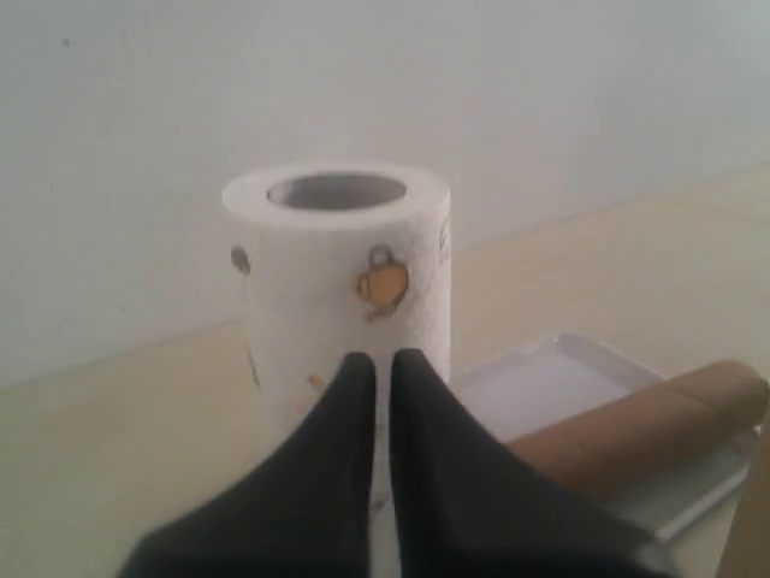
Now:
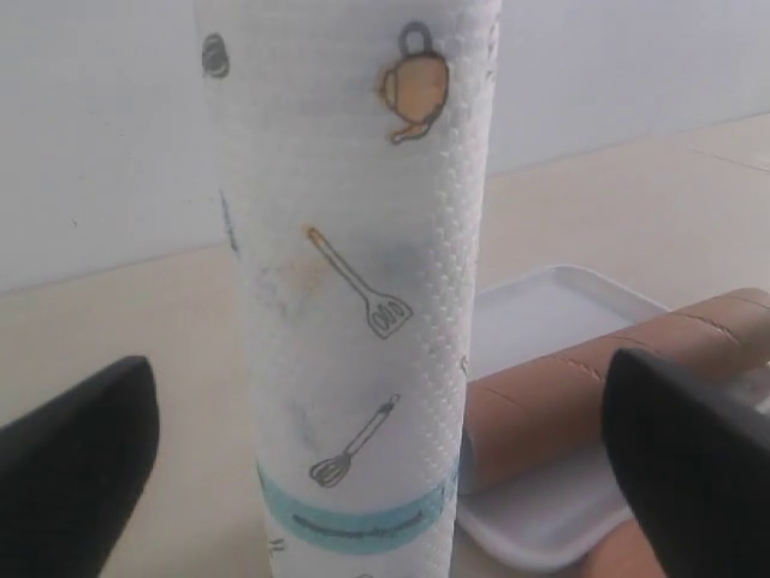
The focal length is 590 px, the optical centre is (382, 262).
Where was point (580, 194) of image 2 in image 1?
[589, 255]
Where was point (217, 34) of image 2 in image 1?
[241, 247]
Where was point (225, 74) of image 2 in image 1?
[248, 273]
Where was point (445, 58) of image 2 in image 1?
[404, 264]
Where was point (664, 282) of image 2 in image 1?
[663, 348]
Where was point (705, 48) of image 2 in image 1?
[713, 105]
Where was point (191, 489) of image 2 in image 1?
hidden
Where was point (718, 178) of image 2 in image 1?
[727, 235]
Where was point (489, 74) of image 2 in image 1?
[442, 260]
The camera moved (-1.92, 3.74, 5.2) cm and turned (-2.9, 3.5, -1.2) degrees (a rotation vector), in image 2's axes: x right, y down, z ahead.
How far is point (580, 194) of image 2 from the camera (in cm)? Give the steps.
Match in image 1: (589, 255)
Lens distortion: small
Corrected for the turn = (589, 255) rotated by (2.9, -3.5, 1.2) degrees = (550, 229)
Parallax in y = 229 - 194 = 35 px
Pixels from centre = 229 - 262 = -33 px
Depth = (focal length × move down - pixels from centre × move ahead) / parallax = (590 × 3.74 - (-33) × 5.2) / 35 = (2206.6 - (-171.6)) / 35 = 2378.2 / 35 = 67.9 cm
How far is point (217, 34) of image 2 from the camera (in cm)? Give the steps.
Match in image 1: (241, 247)
Lens distortion: small
Corrected for the turn = (241, 247) rotated by (2.9, -3.5, 1.2) degrees = (203, 213)
Parallax in y = 213 - 34 = 179 px
Pixels from centre = 213 - 262 = -49 px
Depth = (focal length × move down - pixels from centre × move ahead) / parallax = (590 × 3.74 - (-49) × 5.2) / 179 = (2206.6 - (-254.8)) / 179 = 2461.4 / 179 = 13.8 cm
